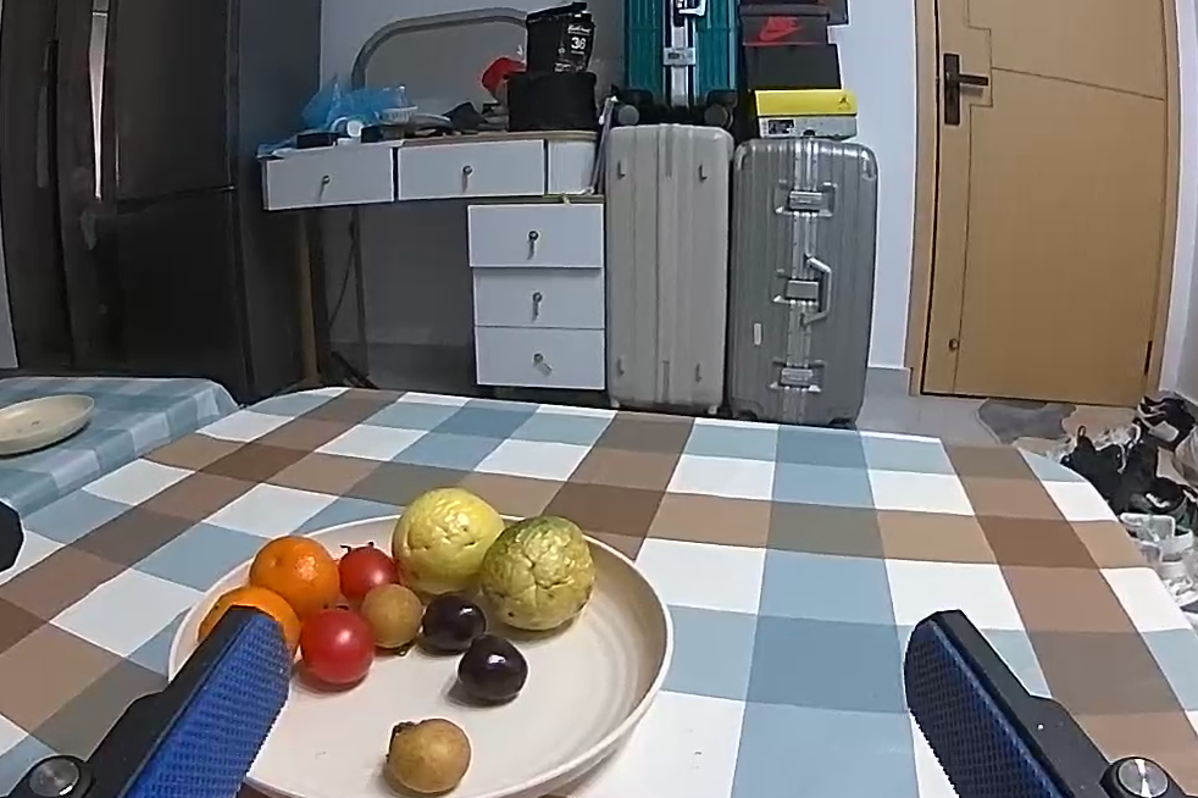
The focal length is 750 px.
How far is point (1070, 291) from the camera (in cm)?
226.1
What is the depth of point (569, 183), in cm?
201.2
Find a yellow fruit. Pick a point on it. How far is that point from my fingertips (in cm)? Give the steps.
Where the fingertips would meet: pixel (604, 617), depth ≈ 12.9 cm
Yellow fruit: pixel (443, 533), depth ≈ 33.3 cm
Ahead = object depth - fingertip depth = 33.3 - 12.9 = 20.4 cm
Right of the fingertips ≈ -7.1 cm
Down from the fingertips ≈ 1.9 cm
Distance = sqrt(ahead^2 + right^2 + down^2) = sqrt(20.4^2 + (-7.1)^2 + 1.9^2) = 21.7 cm
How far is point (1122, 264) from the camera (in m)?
2.185
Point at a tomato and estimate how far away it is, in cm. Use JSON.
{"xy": [334, 643], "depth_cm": 27.8}
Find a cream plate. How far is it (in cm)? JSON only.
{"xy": [599, 671], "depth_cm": 29.4}
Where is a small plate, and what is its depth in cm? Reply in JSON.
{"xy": [37, 422], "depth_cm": 72.5}
